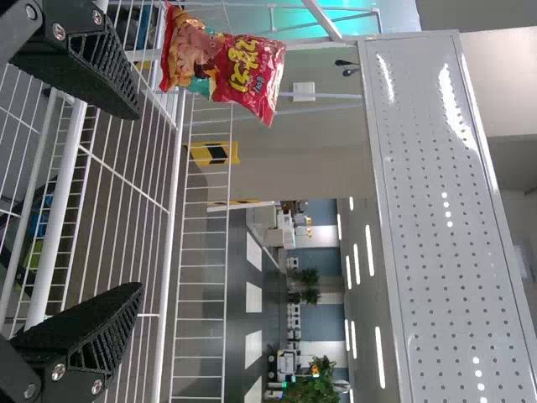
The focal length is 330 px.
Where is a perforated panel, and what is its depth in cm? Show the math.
Pixel: (453, 209)
Edges: (381, 231), (504, 214)
Apparent size = √((504 - 381)² + (231 - 214)²) = 124 px
Physical size ≈ 19.1 cm
Depth = focal length · physical size / apparent size = 330 · 19.1 / 124 = 50.8 cm
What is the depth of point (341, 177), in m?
2.042
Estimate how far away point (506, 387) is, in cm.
43.5
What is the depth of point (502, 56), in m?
1.747
